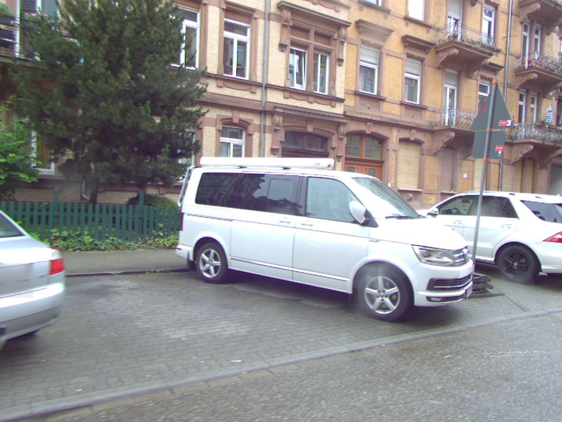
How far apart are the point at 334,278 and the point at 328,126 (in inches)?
477

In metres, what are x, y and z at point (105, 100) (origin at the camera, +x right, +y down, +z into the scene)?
(-3.69, -2.22, 8.78)

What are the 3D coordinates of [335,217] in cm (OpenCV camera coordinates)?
(76, 9, 603)

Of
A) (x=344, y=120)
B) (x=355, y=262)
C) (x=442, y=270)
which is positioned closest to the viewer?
(x=442, y=270)

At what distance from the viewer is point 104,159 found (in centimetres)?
962

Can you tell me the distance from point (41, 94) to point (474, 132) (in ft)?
28.7

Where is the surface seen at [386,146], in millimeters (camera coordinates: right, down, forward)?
(4627, -2744, 19162)

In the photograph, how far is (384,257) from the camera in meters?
5.56

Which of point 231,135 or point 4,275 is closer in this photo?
point 4,275

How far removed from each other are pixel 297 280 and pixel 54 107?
20.5 ft

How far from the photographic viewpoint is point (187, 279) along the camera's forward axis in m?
7.35

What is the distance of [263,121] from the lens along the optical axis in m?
15.6

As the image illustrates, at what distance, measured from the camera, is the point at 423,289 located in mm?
5365

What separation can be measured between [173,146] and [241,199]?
16.6ft

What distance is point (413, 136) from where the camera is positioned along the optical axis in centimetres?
2015

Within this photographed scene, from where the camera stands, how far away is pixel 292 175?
21.2ft

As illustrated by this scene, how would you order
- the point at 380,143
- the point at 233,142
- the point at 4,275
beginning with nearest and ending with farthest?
the point at 4,275
the point at 233,142
the point at 380,143

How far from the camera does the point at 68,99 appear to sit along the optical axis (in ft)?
30.3

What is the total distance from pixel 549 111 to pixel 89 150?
2692 centimetres

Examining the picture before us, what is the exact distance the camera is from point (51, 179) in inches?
466

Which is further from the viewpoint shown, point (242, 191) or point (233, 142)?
point (233, 142)

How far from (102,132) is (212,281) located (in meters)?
4.79

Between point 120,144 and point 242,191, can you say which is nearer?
point 242,191
